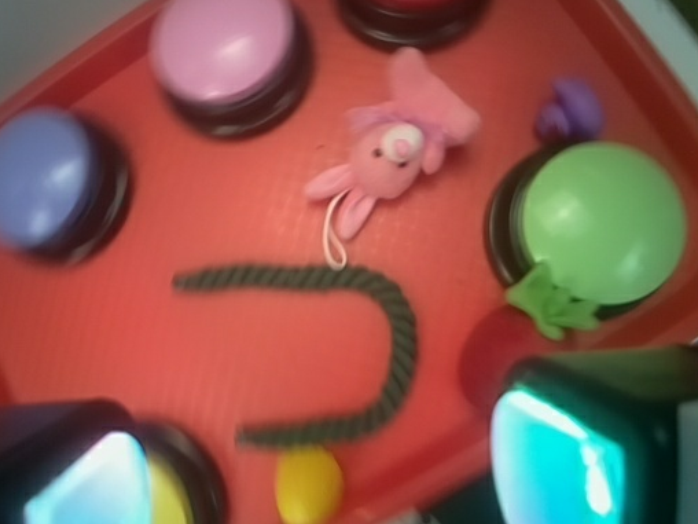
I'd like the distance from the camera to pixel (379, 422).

That's 222 mm.

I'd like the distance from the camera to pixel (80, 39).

That's 264 mm.

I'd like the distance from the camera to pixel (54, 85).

That's 246 mm.

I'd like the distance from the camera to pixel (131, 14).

That's 252 mm.

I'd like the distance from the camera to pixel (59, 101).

That's 253 mm.

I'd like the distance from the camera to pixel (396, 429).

That's 225 mm.

